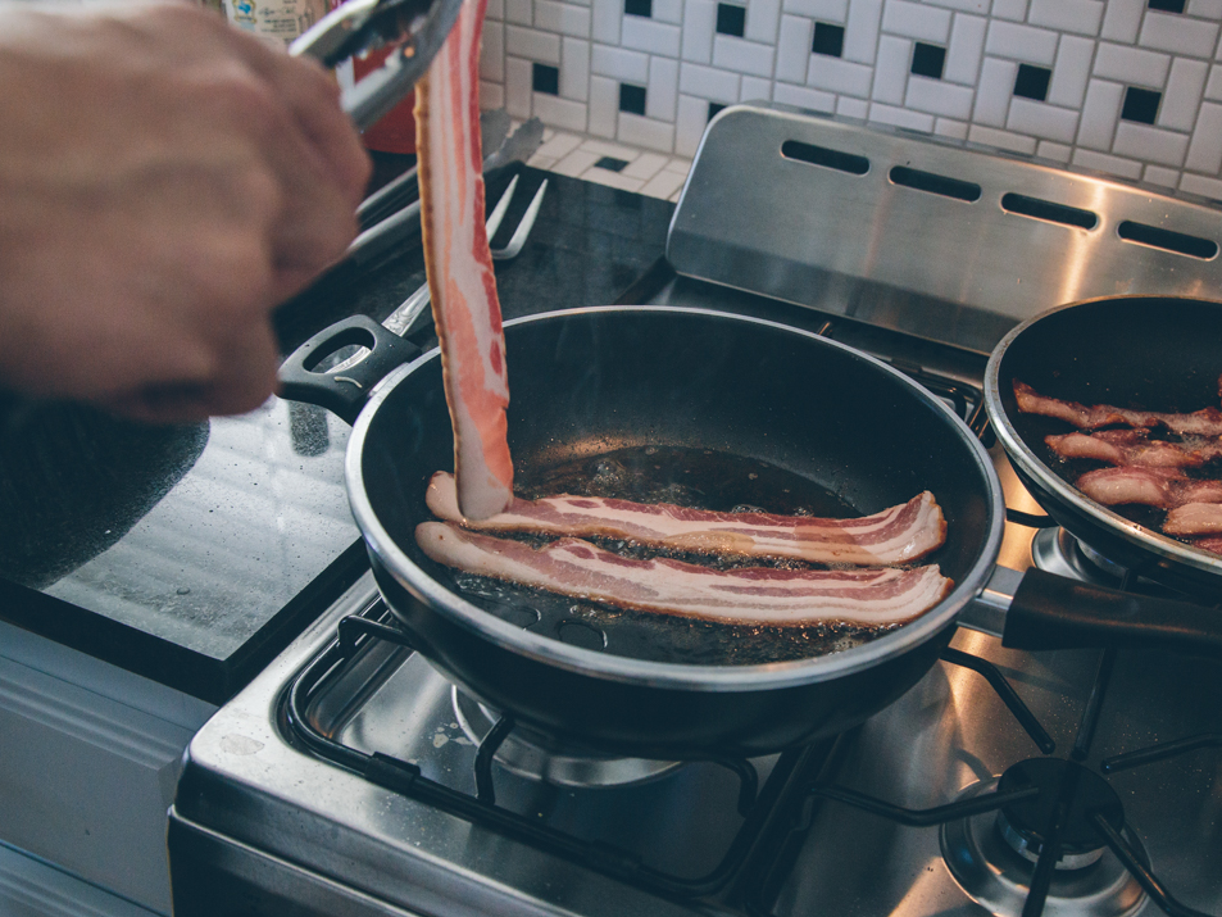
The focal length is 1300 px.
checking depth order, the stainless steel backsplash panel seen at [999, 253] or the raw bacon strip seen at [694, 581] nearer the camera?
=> The raw bacon strip is nearer the lens.
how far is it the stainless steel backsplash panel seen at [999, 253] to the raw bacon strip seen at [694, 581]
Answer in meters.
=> It's about 0.353 meters.
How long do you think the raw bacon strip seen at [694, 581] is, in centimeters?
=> 23.4 centimeters, roughly.
